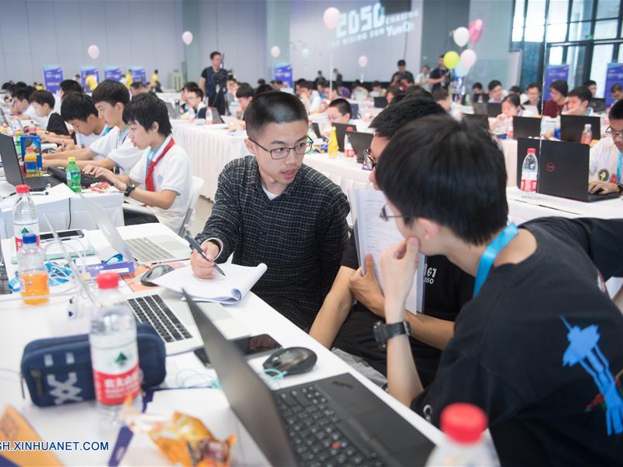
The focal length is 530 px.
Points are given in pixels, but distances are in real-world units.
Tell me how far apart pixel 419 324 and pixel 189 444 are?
81cm

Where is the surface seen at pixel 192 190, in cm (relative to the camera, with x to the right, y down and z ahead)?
(-67, -24, 297)

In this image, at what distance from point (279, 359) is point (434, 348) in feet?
1.85

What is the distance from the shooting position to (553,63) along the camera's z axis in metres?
12.0

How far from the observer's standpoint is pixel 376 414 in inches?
38.4

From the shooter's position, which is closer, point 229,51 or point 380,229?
point 380,229

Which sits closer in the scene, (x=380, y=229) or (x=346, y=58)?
(x=380, y=229)

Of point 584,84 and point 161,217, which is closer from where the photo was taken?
point 161,217

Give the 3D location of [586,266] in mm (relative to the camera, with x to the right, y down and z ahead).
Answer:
(524, 62, 1021)

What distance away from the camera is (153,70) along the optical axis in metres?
16.9

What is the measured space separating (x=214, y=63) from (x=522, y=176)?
7.46 meters

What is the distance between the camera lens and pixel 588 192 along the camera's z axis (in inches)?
119

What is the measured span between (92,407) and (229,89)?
1046 centimetres

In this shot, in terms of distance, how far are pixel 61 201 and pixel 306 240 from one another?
4.56 ft

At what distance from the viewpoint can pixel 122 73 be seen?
615 inches

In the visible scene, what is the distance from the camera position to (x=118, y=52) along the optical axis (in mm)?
16346

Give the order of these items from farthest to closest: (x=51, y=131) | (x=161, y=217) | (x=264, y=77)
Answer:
(x=264, y=77), (x=51, y=131), (x=161, y=217)

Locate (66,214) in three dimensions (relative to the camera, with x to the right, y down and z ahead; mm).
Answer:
(-1227, -94, 2626)

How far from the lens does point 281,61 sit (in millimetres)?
17700

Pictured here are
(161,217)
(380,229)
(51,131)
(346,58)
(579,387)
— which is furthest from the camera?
(346,58)

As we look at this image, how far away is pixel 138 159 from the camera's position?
3.51 metres

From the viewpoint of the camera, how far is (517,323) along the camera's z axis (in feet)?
2.72

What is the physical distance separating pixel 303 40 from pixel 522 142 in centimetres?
1441
